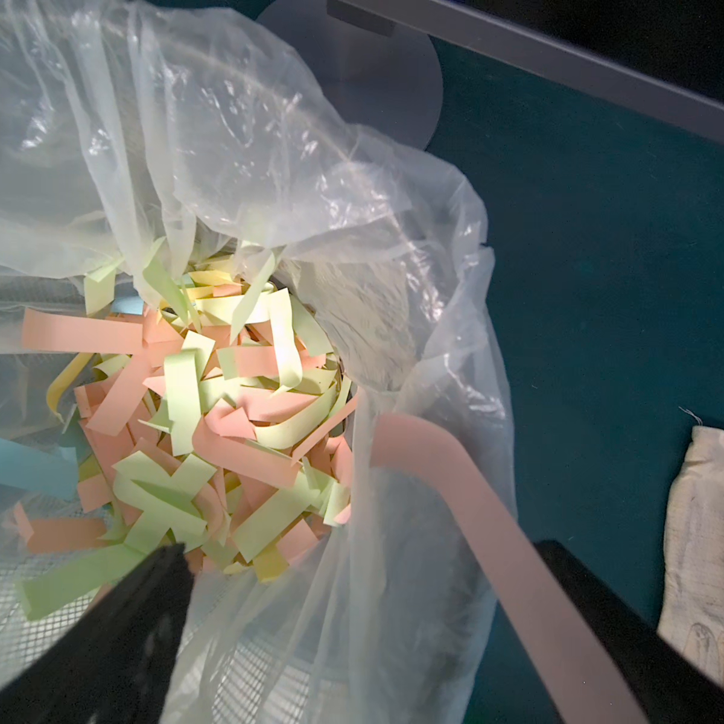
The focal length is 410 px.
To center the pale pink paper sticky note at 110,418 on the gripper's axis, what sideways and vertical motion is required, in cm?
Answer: Left 15.9 centimeters; down 6.8 centimeters
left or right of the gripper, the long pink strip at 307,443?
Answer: Left
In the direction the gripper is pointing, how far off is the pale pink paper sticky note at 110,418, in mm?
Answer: 148 millimeters
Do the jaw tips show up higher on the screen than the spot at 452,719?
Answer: Yes
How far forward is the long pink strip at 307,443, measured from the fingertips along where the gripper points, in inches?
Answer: 5.8 inches
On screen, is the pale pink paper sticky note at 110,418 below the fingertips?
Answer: No
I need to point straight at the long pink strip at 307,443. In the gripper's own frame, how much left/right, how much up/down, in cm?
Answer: Left 3.3 centimeters; down 8.6 centimeters
